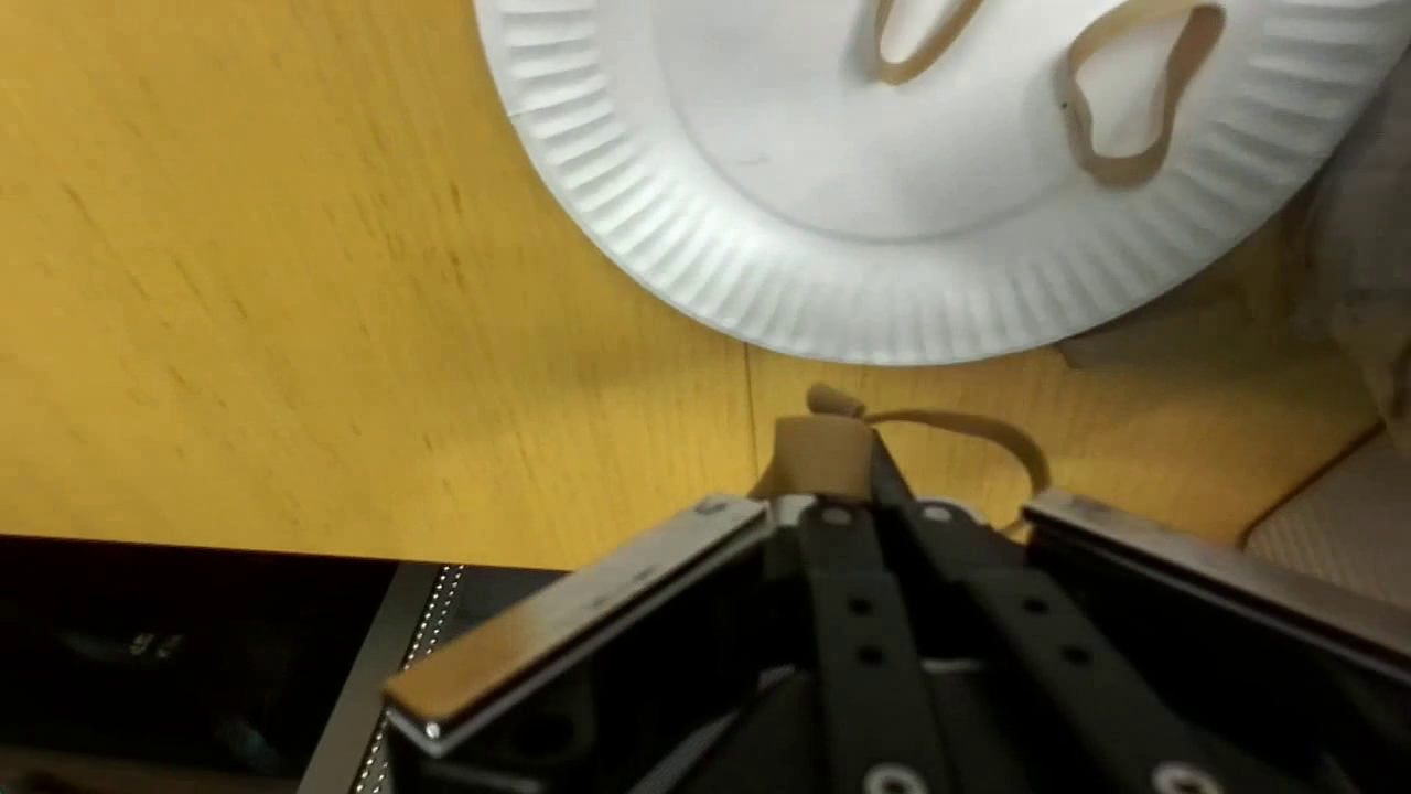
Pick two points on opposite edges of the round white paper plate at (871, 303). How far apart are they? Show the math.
Physical size ≈ 21.3 cm
Edge pixels: (545, 183), (1304, 183)
Size in the image = 1304 - 545 = 759 px
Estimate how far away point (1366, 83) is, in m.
0.20
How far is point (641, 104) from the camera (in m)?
0.24
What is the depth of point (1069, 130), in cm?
22.8
